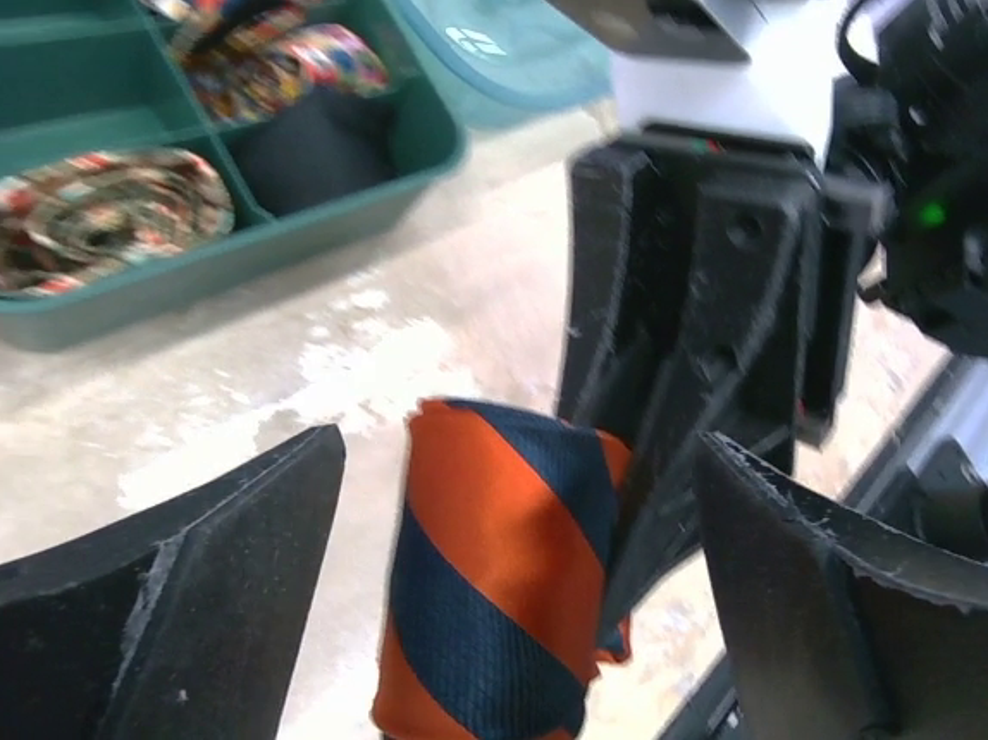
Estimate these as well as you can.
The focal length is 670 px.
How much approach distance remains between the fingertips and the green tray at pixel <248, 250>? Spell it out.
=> One hundred fifty-five millimetres
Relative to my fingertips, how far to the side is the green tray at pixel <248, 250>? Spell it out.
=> Left one hundred thirty-one millimetres
